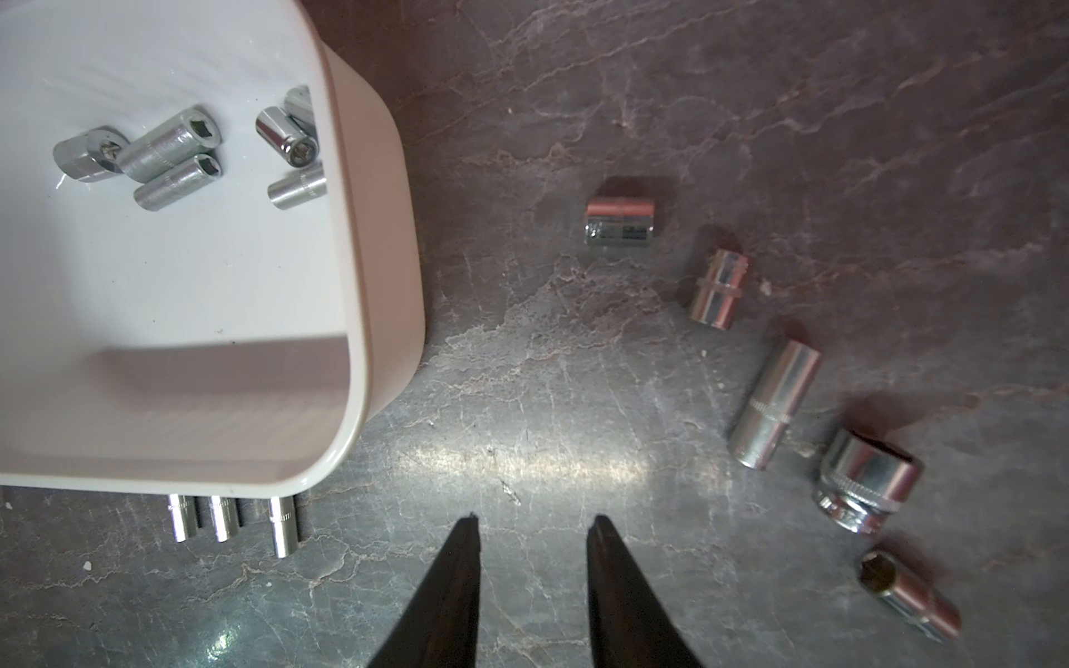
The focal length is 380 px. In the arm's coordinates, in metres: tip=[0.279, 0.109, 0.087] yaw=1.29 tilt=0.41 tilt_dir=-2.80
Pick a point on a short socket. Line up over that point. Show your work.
Short socket: pixel (291, 142)
Going straight down, the gripper lands at: (572, 424)
Offset right in the image ≈ -0.124 m
Offset up in the image ≈ 0.116 m
Image right, in the arm's axes = (cos(yaw), sin(yaw)) = (cos(1.29), sin(1.29)) = (0.277, 0.961)
Image up, in the arm's axes = (-sin(yaw), cos(yaw)) = (-0.961, 0.277)
Move = offset right × image right + offset up × image up = -0.124 × (0.277, 0.961) + 0.116 × (-0.961, 0.277) = (-0.146, -0.087) m
Target = tip + move = (0.279, 0.109) + (-0.146, -0.087) = (0.133, 0.022) m
Distance to move = √((-0.146)² + (-0.087)²) = 0.170 m
Lined up to begin with (within 0.02 m)? 0.170 ≥ 0.02, so no
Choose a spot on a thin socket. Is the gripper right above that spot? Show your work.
Thin socket: pixel (788, 374)
Going straight down, the gripper lands at: (572, 424)
Offset right in the image ≈ 0.080 m
Offset up in the image ≈ 0.030 m
Image right, in the arm's axes = (cos(yaw), sin(yaw)) = (cos(1.29), sin(1.29)) = (0.277, 0.961)
Image up, in the arm's axes = (-sin(yaw), cos(yaw)) = (-0.961, 0.277)
Move = offset right × image right + offset up × image up = 0.080 × (0.277, 0.961) + 0.030 × (-0.961, 0.277) = (-0.007, 0.085) m
Target = tip + move = (0.279, 0.109) + (-0.007, 0.085) = (0.272, 0.194) m
Distance to move = √((-0.007)² + 0.085²) = 0.085 m
Lined up (within 0.02 m)? 0.085 ≥ 0.02, so no
